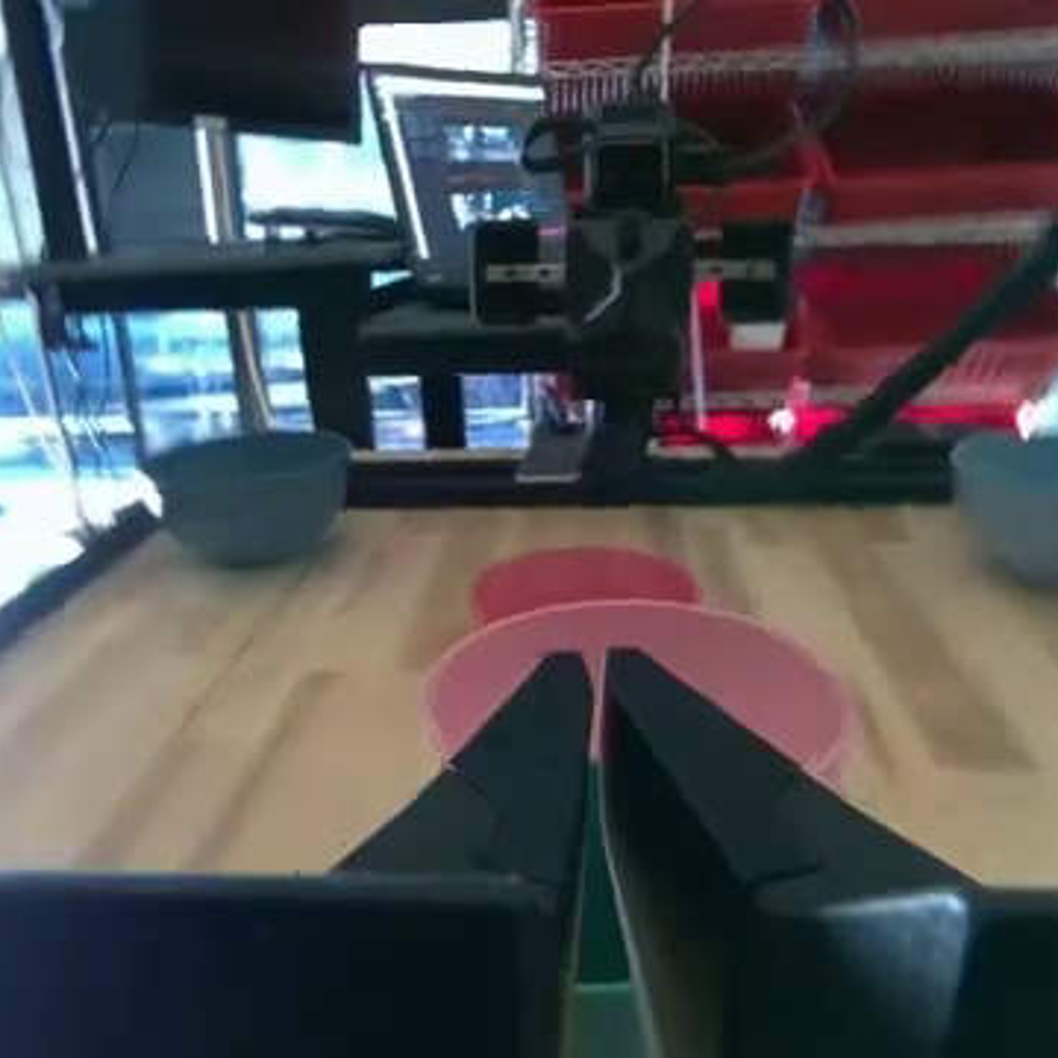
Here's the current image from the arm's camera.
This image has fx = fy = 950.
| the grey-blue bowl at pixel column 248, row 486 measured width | 12.5 cm |
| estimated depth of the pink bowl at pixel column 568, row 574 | 55.1 cm |
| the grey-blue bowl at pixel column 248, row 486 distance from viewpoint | 63.3 cm |
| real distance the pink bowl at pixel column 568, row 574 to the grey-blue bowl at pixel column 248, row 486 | 22.9 cm |
